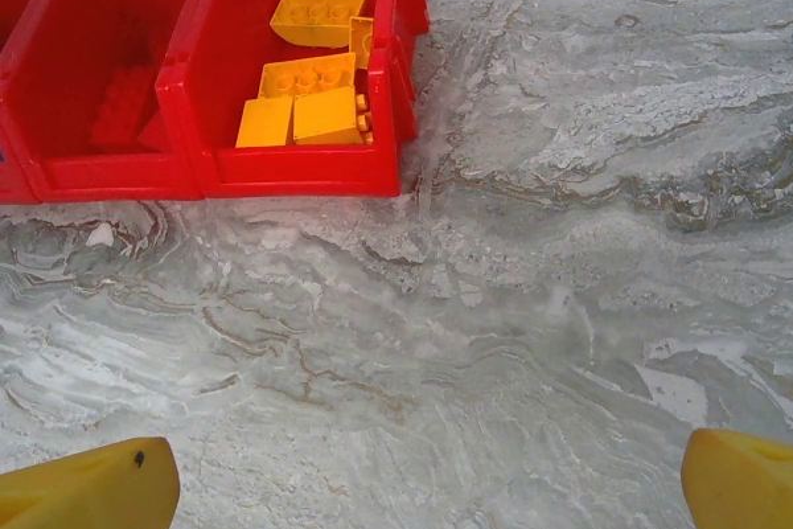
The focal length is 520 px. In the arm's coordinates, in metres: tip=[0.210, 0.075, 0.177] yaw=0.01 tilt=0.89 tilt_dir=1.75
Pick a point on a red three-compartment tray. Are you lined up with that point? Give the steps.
Red three-compartment tray: at (136, 50)
Going straight down, the gripper lands at: (502, 483)
Offset right in the picture ≈ -0.247 m
Offset up in the picture ≈ 0.301 m
Picture right, in the arm's axes = (cos(yaw), sin(yaw)) = (cos(0.01), sin(0.01)) = (1.000, 0.010)
Picture up, in the arm's axes = (-sin(yaw), cos(yaw)) = (-0.010, 1.000)
Move = offset right × picture right + offset up × picture up = -0.247 × (1.000, 0.010) + 0.301 × (-0.010, 1.000) = (-0.250, 0.299) m
New position = tip + move = (0.210, 0.075) + (-0.250, 0.299) = (-0.040, 0.374) m
Length of the move = √((-0.250)² + 0.299²) = 0.390 m
Lined up (within 0.02 m)? 0.390 ≥ 0.02, so no
